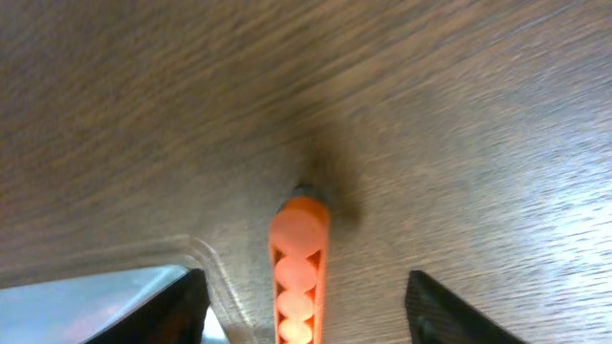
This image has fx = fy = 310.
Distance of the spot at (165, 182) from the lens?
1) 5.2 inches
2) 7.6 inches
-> 1
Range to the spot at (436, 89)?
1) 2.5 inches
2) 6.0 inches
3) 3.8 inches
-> 3
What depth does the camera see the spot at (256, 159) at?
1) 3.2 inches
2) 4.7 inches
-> 2
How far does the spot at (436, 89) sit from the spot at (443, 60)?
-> 0.3 inches
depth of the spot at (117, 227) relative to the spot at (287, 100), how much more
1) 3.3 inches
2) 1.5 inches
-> 2
